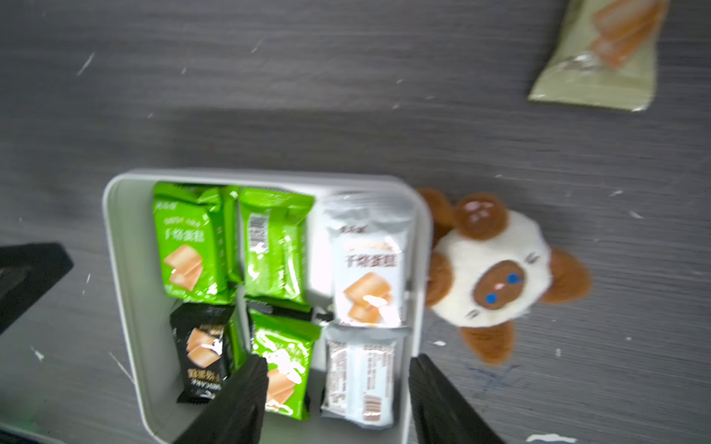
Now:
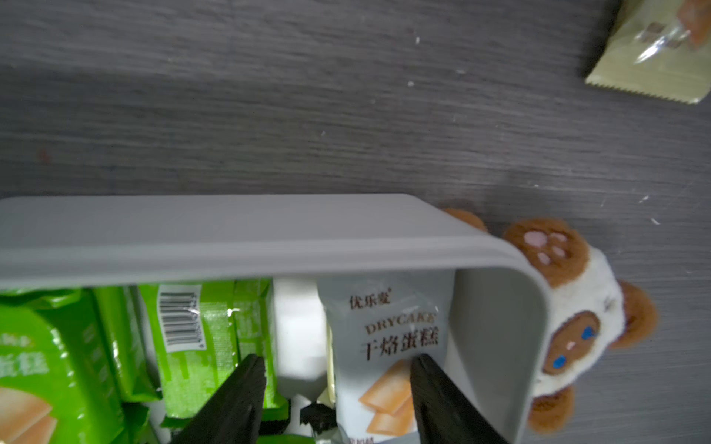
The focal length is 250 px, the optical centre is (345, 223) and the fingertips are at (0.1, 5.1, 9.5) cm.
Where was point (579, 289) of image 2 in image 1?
[503, 243]
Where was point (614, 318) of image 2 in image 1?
[539, 272]
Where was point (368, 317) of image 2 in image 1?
[350, 240]
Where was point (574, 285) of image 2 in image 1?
[497, 239]
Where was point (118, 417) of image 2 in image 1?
[226, 282]
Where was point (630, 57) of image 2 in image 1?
[561, 79]
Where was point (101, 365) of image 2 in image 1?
[221, 248]
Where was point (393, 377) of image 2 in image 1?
[365, 282]
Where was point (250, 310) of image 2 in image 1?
[292, 232]
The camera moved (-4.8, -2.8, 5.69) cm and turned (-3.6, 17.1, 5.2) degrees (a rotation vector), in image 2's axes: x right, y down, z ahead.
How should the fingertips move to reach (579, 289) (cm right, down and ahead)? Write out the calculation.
In image 1: (503, 243)
Lens distortion: small
Without the rotation = (503, 243) rotated by (3.6, -17.1, -5.2) degrees = (413, 216)
Parallax in x = 413 − 579 = -166 px
Pixels from centre = 413 − 345 = 68 px
Depth = (focal length × move right − pixels from centre × move ahead) / parallax = (250 × (-4.8) − 68 × 5.69) / (-166) = (-1200 − 386.92) / (-166) = -1586.92 / (-166) = 9.6 cm
Right of the camera = (x − centre x) × depth / focal length = (579 − 345) × 9.6 / 250 = 9.0 cm
Down from the camera = (y − centre y) × depth / focal length = (289 − 223) × 9.6 / 250 = 2.5 cm
Offset = (right, down, depth) − fingertips = (9.0, 2.5, 9.6) − (0.1, 5.1, 9.5) = (8.9, -2.6, 0.1) cm
If I closed now, would that point be between the fingertips? no
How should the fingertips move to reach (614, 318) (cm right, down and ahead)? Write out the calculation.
In image 1: (539, 272)
Lens distortion: small
Without the rotation = (539, 272) rotated by (3.6, -17.1, -5.2) degrees = (441, 238)
Parallax in x = 441 − 614 = -173 px
Pixels from centre = 441 − 345 = 96 px
Depth = (focal length × move right − pixels from centre × move ahead) / parallax = (250 × (-4.8) − 96 × 5.69) / (-173) = (-1200 − 546.24) / (-173) = -1746.24 / (-173) = 10.1 cm
Right of the camera ≈ 10.9 cm
Down from the camera ≈ 3.6 cm
Offset = (right, down, depth) − fingertips = (10.9, 3.6, 10.1) − (0.1, 5.1, 9.5) = (10.8, -1.5, 0.6) cm
If I closed now, would that point be between the fingertips? no
